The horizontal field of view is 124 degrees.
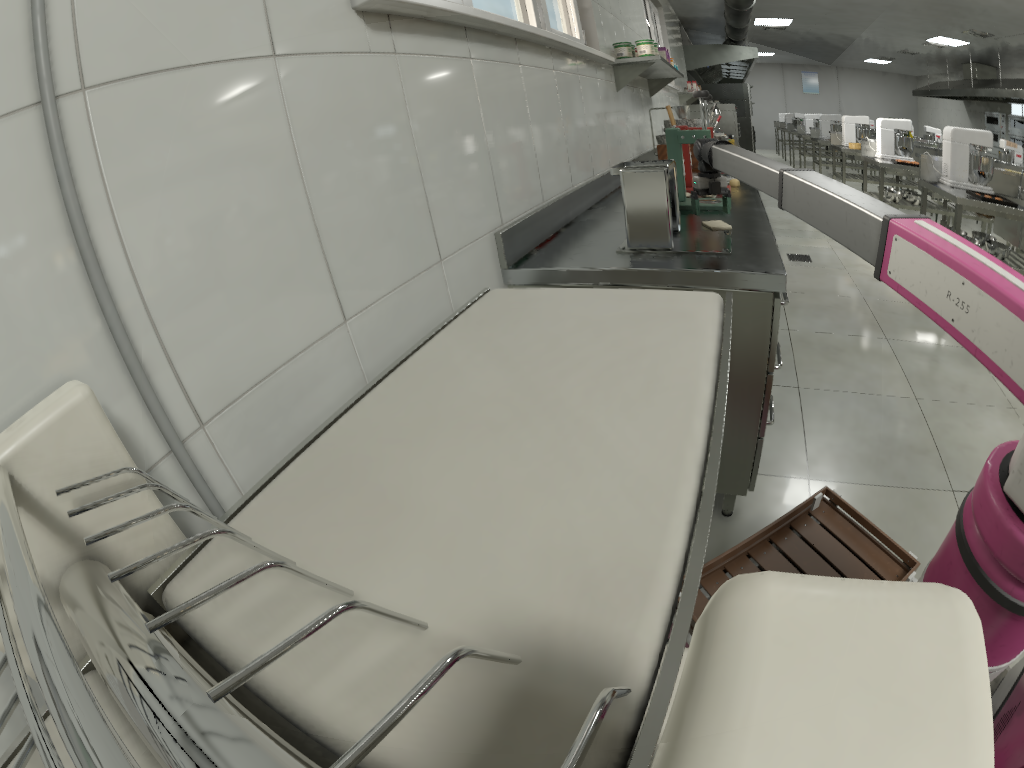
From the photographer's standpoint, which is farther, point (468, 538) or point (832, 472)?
point (832, 472)

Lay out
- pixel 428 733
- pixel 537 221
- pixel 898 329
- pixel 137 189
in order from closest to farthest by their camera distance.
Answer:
1. pixel 428 733
2. pixel 137 189
3. pixel 537 221
4. pixel 898 329

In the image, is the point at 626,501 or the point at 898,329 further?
the point at 898,329

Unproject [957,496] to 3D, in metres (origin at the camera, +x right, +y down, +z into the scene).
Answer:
(1.560, 0.394, 1.092)

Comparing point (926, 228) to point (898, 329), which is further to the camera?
point (898, 329)

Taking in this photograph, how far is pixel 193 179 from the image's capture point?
1.514 feet

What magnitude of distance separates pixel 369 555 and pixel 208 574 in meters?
0.181

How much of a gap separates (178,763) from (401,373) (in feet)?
1.860

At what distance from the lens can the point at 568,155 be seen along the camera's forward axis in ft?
5.218

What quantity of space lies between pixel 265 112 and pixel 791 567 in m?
1.298

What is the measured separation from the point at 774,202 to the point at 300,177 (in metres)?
6.134

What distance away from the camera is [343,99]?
0.660 m

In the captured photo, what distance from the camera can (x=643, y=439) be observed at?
45.4 centimetres

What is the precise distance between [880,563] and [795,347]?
157.9 centimetres

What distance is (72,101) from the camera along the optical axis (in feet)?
0.941

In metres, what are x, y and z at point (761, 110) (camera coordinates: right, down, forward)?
(7.735, -8.479, 11.483)

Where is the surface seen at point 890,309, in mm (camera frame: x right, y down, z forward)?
(2384, -469, 2276)

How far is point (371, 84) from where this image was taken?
0.709 meters

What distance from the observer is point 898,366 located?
1.787m

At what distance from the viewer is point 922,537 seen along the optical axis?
1.030 metres

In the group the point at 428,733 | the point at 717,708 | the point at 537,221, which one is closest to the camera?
the point at 717,708

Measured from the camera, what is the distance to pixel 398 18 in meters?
0.728

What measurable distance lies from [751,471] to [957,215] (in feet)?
7.142
